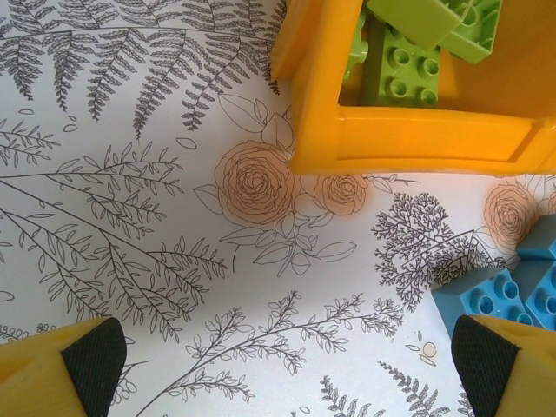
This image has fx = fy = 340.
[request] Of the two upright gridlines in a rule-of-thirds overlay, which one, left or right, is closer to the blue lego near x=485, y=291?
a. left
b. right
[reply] b. right
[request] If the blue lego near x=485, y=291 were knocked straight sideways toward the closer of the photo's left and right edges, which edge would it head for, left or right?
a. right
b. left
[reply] a. right
